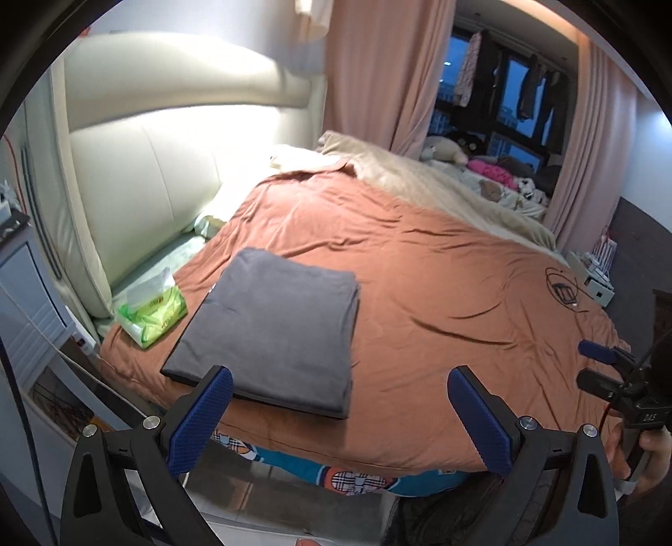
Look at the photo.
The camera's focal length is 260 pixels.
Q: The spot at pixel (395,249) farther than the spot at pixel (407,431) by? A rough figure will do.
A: Looks like 18 inches.
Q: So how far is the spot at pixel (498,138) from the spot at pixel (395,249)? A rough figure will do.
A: Just about 89 inches.
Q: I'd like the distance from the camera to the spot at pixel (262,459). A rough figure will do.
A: Its depth is about 16 inches.
